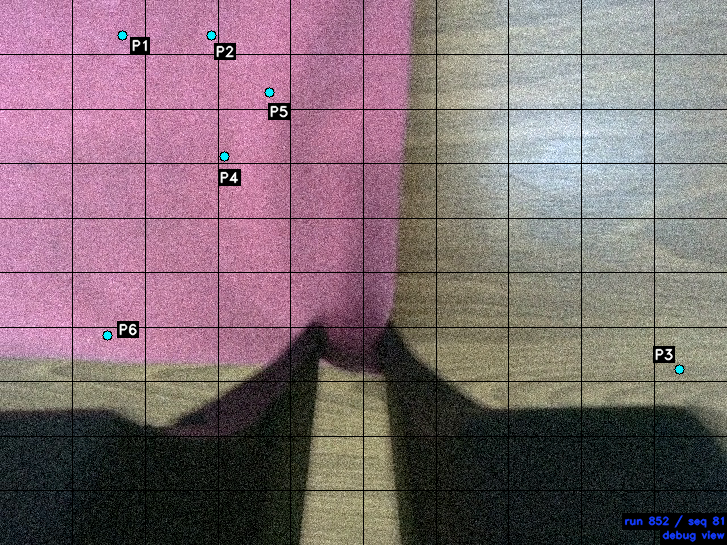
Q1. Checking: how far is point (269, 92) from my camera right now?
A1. 10.9 cm

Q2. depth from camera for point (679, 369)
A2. 14.6 cm

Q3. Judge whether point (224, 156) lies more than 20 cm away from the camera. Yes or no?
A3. no

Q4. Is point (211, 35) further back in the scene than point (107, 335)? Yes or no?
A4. no

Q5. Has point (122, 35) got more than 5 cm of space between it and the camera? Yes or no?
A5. yes

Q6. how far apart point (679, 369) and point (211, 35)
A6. 16.9 cm

